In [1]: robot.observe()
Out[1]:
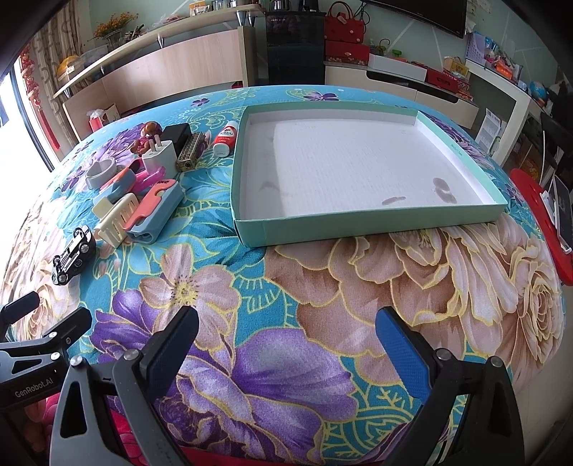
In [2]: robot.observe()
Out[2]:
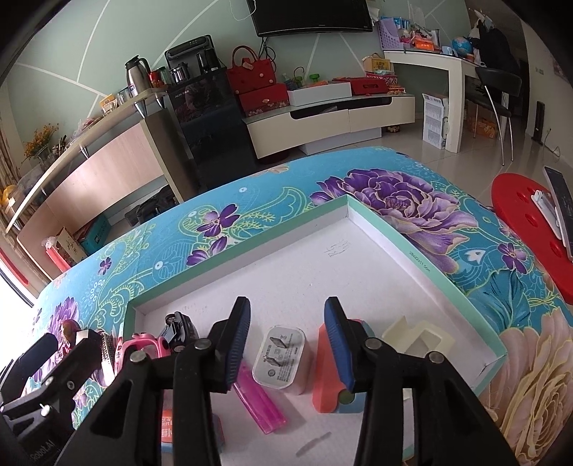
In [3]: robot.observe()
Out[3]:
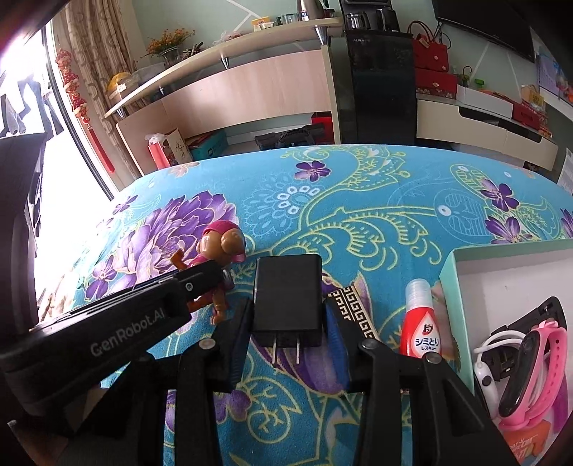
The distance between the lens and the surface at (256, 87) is 41.7 inches.
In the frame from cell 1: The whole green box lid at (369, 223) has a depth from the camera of 6.1 inches.
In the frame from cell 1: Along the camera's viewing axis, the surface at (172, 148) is 8.6 inches out.
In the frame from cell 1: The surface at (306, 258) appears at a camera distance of 6.4 inches.
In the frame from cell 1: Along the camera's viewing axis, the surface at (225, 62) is 40.0 inches out.
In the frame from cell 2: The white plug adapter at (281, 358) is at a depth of 4.8 inches.
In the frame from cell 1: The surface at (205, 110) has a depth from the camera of 13.2 inches.
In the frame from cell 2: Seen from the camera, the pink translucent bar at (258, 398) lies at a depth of 5.2 inches.
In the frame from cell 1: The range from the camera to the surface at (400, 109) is 10.9 inches.
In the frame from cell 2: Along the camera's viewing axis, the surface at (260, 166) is 51.8 inches out.
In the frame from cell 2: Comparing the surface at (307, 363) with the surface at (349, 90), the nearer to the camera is the surface at (307, 363).
